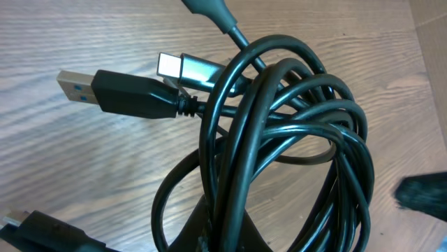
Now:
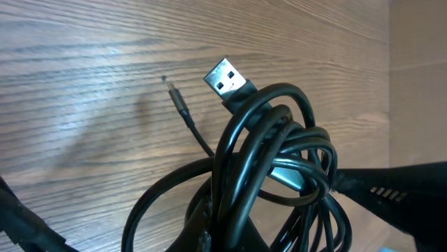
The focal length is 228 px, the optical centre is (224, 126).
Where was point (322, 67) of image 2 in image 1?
[334, 44]
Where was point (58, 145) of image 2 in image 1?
[90, 179]
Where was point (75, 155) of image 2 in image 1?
[106, 185]
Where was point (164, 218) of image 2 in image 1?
hidden
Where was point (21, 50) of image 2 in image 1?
[43, 102]
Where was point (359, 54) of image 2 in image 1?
[374, 20]
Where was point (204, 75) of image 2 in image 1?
hidden
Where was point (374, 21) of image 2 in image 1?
out of view
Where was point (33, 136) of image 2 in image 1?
[68, 175]
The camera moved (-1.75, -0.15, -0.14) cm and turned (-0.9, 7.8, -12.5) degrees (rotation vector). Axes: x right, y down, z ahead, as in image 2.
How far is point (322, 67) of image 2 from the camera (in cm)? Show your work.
Same point in image 1: (334, 44)
Lens distortion: small
Corrected for the turn = (334, 44) rotated by (0.9, -7.8, 12.5) degrees = (313, 66)
Disparity in x = 313 − 322 = -9 px, too small to triangulate
Depth ≈ 46.4 cm
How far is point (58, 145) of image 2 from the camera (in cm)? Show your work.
Same point in image 1: (90, 179)
Lens distortion: small
Corrected for the turn = (90, 179) rotated by (0.9, -7.8, 12.5) degrees = (36, 144)
Disparity in x = 36 − 58 = -22 px
Pixels from centre = 36 − 224 = -188 px
Depth = (focal length × move right − pixels from centre × move ahead) / disparity = (228 × (-1.75) − (-188) × (-0.14)) / (-22) = (-399 − 26.32) / (-22) = -425.32 / (-22) = 19.3 cm
